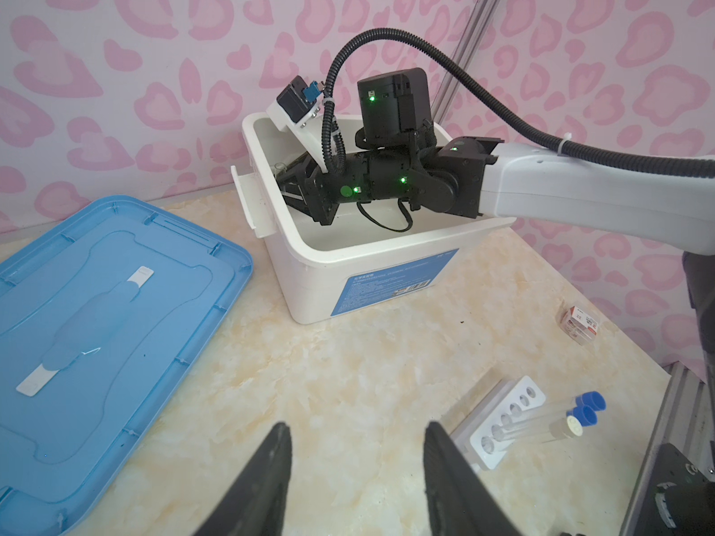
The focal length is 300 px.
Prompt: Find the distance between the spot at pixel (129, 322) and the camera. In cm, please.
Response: Maybe 35.5 cm.

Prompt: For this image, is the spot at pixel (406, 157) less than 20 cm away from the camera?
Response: No.

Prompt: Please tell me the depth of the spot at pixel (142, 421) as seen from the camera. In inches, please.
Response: Depth: 12.1 in.

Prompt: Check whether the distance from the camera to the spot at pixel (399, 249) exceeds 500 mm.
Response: No.

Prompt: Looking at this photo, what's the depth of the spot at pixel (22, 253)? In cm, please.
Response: 35.6 cm.

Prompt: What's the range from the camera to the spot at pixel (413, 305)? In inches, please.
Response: 19.5 in or so.

